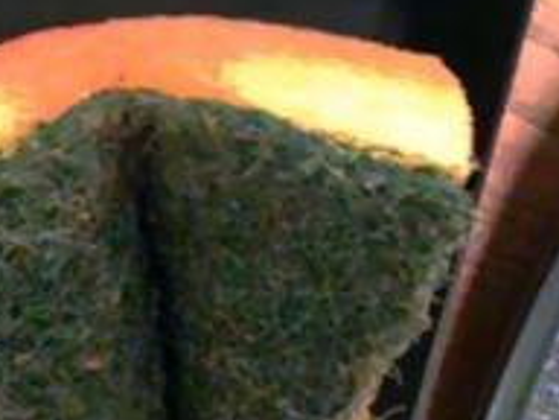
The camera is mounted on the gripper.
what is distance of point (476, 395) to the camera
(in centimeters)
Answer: 20 centimeters.
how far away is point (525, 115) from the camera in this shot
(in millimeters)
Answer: 199 millimeters.
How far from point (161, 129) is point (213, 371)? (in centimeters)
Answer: 2 centimeters.
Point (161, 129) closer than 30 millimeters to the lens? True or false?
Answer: False.
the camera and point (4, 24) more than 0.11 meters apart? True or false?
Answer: True.
